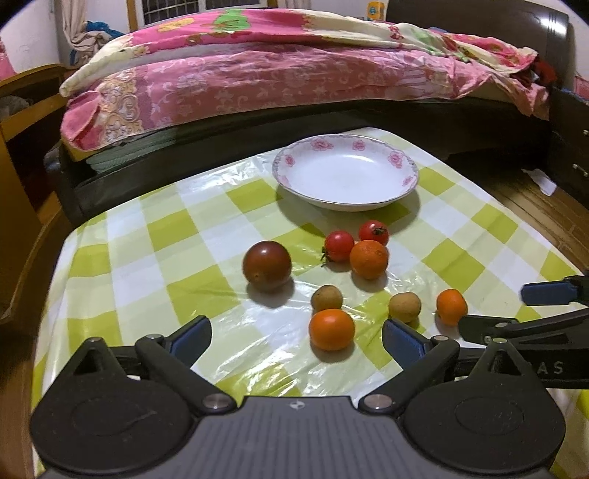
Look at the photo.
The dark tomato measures 41mm across.
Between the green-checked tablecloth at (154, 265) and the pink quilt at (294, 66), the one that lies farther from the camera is the pink quilt.
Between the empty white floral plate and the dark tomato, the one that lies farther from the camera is the empty white floral plate.
